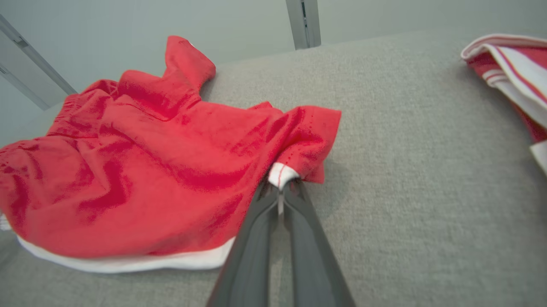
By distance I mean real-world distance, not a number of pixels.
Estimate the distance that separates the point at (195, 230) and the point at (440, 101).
About 18 centimeters apart.

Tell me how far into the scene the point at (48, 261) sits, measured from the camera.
About 14 centimeters.

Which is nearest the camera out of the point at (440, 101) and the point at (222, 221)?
The point at (222, 221) sits closer.

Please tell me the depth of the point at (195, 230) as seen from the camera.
I'd say 12 centimeters.

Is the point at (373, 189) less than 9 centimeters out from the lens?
No

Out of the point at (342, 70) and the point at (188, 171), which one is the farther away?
Farther: the point at (342, 70)

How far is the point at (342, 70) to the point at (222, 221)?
Just about 18 centimeters.

